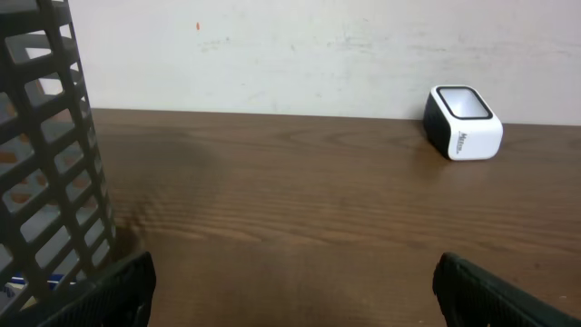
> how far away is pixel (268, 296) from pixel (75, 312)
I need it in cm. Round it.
23 cm.
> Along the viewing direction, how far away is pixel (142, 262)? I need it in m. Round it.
0.09 m.
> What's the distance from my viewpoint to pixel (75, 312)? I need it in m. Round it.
0.06 m.
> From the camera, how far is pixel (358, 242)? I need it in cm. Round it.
32 cm.
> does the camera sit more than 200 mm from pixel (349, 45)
Yes.
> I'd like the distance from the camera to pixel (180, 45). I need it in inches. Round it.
22 in.
